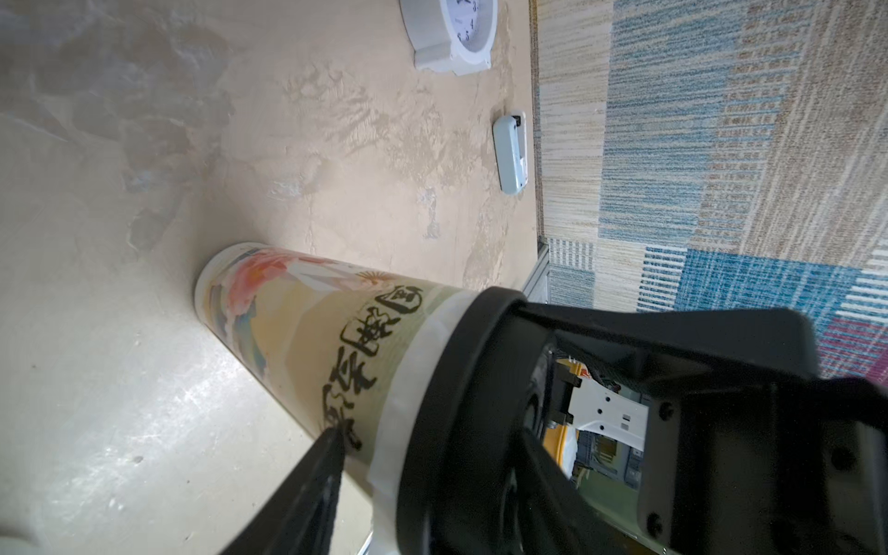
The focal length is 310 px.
Measured at the fingertips, my distance to the fitted lid at (435,384) is 2.4 cm.
Compared with the fingertips, the capped sheet at (405,379) sits off to the side by 0.7 cm left.
In tool coordinates, the vertical delta from the gripper's pointing axis to the capped sheet at (405,379) is 2.3 cm up.
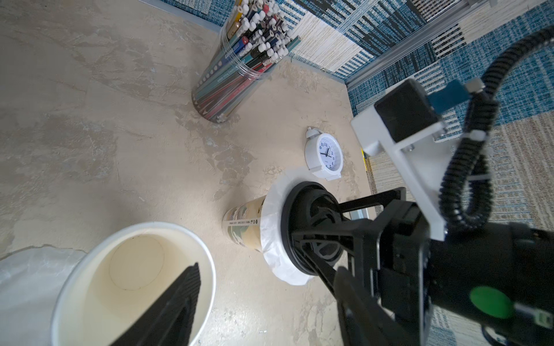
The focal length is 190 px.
Measured at the fingertips, my distance to the black lid at (299,209) is 10.9 cm.
Compared with the fingertips, the leak-proof paper at (271,216) sits off to the side by 0.3 cm right.
In tool coordinates, the vertical delta from the gripper's pointing axis to the red-orange cup at (132,285) is 14.8 cm down.
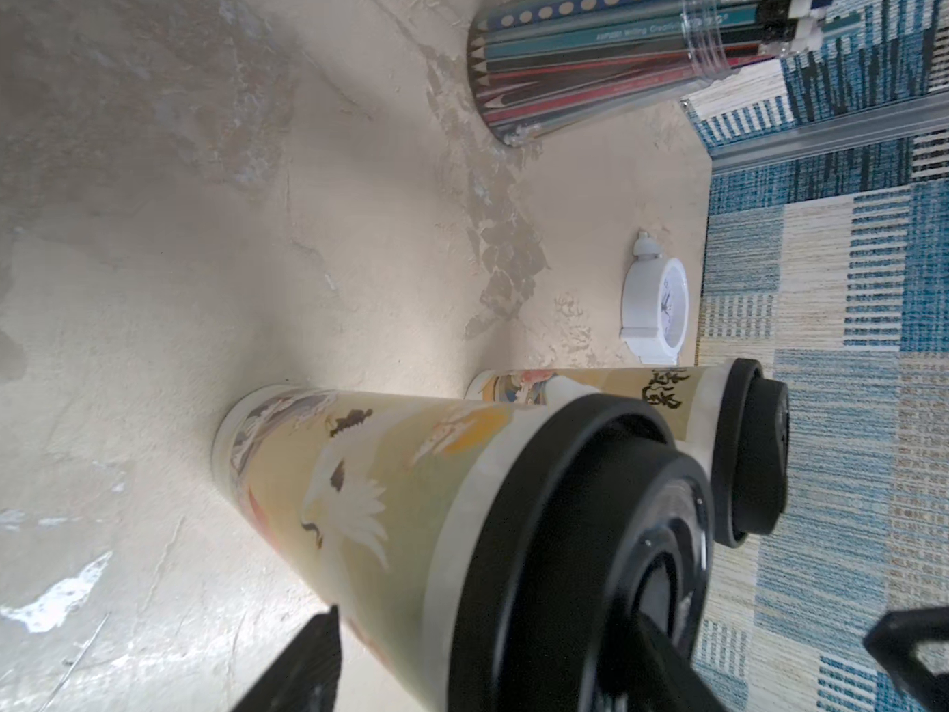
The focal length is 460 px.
Measured at the fingertips, my distance to the holder at (594,59) is 28.5 cm.
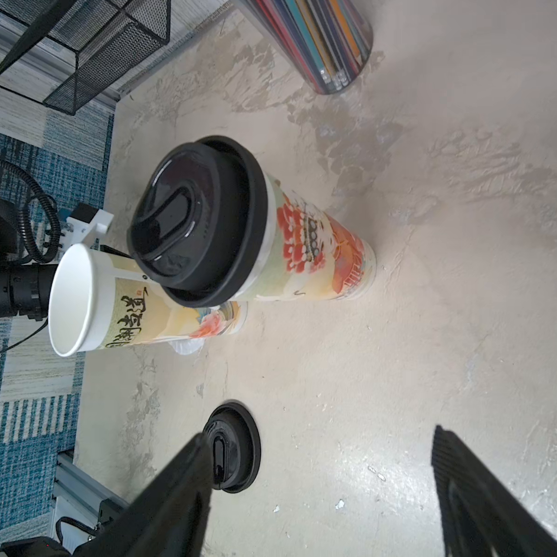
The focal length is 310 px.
Measured at the fingertips, my distance to the open milk tea cup at (113,298) is 23.6 cm.
